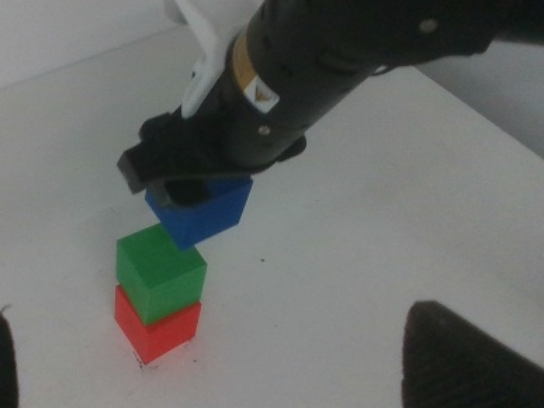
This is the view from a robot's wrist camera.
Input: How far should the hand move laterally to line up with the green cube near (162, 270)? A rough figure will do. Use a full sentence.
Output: The horizontal offset in the image from the tool tip to the green cube near (162, 270) is 1 in to the left.
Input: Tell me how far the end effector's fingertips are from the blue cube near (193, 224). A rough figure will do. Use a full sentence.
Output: The gap from the gripper tips to the blue cube near (193, 224) is around 11 in.
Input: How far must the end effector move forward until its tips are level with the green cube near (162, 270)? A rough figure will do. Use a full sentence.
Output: Ignoring sideways offset, the green cube near (162, 270) is ahead of the fingertips along the approach axis by 12 in.
